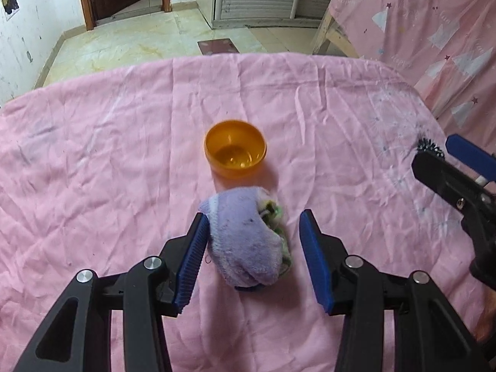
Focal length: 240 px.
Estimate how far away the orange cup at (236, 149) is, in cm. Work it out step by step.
Real size ≈ 4.3 cm
Edges: (222, 120), (248, 175)
Size in the image = √((248 − 222)² + (175 − 120)²) = 61 px
Distance from the camera = focal length × real size ÷ size in the image = 240 × 4.3 ÷ 61 = 16.9 cm
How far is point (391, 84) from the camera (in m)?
0.263
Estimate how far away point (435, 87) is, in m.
0.863
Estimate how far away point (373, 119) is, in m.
0.220
